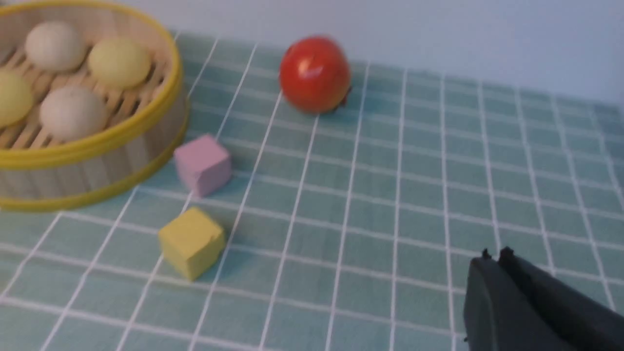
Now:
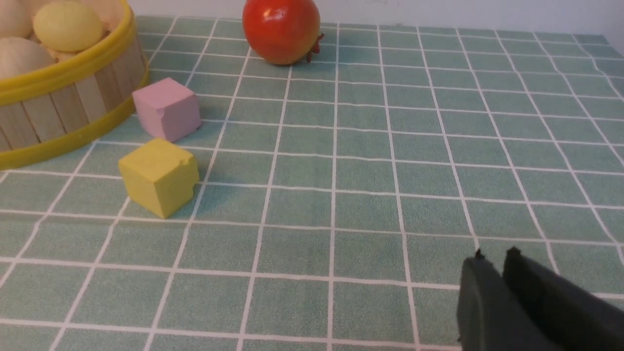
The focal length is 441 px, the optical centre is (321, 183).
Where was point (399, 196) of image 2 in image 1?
[396, 280]
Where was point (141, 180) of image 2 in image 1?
[177, 254]
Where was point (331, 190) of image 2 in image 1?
[337, 266]
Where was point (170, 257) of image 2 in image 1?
[193, 323]
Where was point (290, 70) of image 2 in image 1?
[317, 119]
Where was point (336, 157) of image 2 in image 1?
[345, 229]
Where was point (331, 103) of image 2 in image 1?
[349, 166]
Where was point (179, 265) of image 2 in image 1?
[200, 332]
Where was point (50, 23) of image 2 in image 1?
[104, 64]
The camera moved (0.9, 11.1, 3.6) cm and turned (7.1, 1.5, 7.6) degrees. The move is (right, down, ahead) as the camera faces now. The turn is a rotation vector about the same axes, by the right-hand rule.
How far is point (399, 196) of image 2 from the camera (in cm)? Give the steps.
Same point in image 1: (396, 280)
Lens distortion: small
With the camera's turn undone = (396, 280) rotated by (-7.1, -1.5, -7.6) degrees = (403, 328)
Parallax in y = 328 - 196 = 132 px
Pixels from centre = 328 - 183 = 145 px
Depth = (focal length × move down - pixels from centre × move ahead) / parallax = (441 × 11.1 - 145 × 3.6) / 132 = (4895.1 - 522) / 132 = 4373.1 / 132 = 33.1 cm
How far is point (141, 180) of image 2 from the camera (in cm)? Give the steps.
Same point in image 1: (177, 254)
Lens distortion: small
With the camera's turn undone = (177, 254) rotated by (-7.1, -1.5, -7.6) degrees = (174, 332)
Parallax in y = 332 - 180 = 152 px
Pixels from centre = 332 - 183 = 149 px
Depth = (focal length × move down - pixels from centre × move ahead) / parallax = (441 × 11.1 - 149 × 3.6) / 152 = (4895.1 - 536.4) / 152 = 4358.7 / 152 = 28.7 cm
